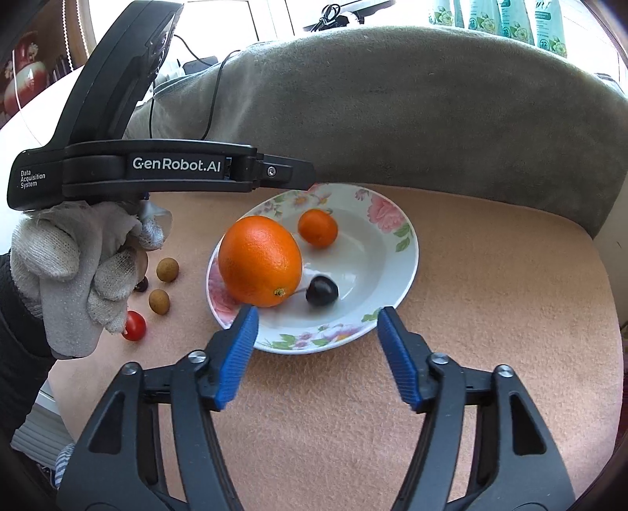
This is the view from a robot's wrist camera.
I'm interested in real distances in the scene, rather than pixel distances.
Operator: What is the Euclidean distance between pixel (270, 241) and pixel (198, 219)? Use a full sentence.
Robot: The direct distance between pixel (270, 241) and pixel (198, 219) works out to 21.0 cm.
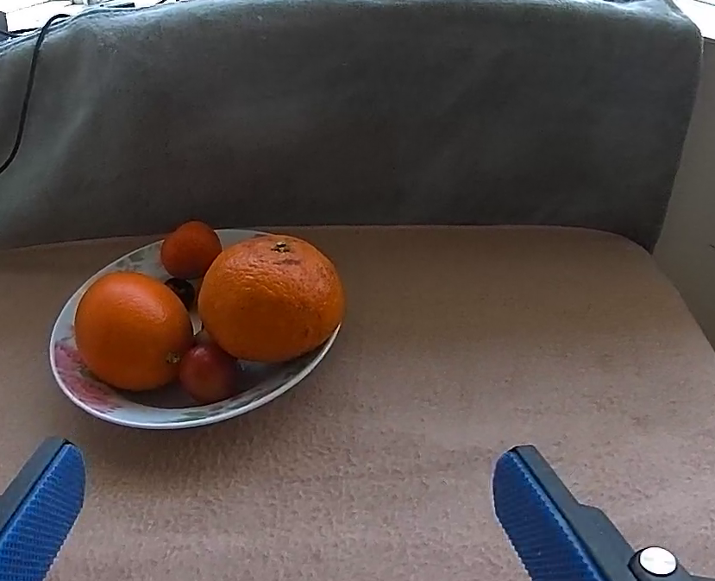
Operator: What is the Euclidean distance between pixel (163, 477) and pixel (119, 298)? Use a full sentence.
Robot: The direct distance between pixel (163, 477) and pixel (119, 298) works out to 9.8 cm.
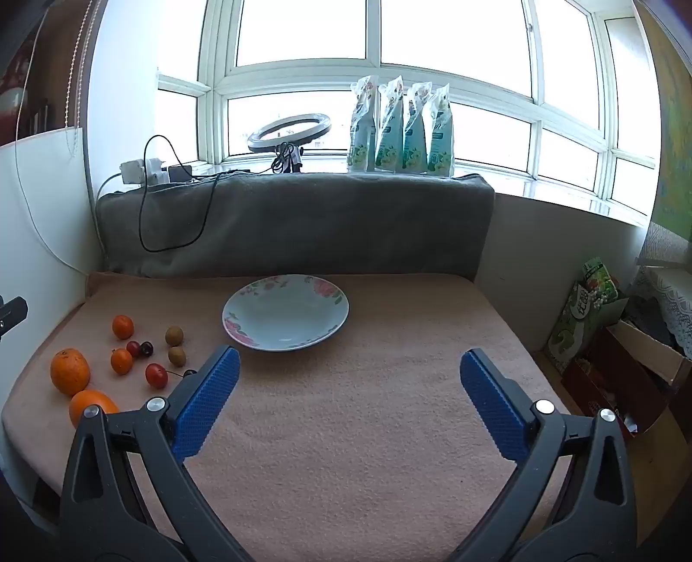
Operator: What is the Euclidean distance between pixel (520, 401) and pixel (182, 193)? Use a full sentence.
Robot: The direct distance between pixel (520, 401) and pixel (182, 193) works out to 50.7 cm.
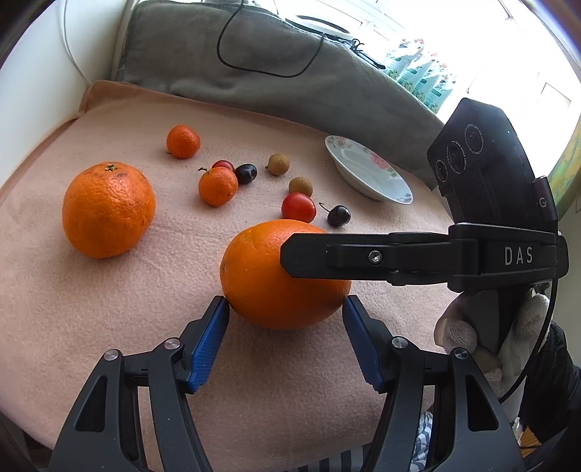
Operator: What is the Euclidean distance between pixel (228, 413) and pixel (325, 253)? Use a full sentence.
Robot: The direct distance between pixel (228, 413) and pixel (325, 253) works out to 10.3 cm.
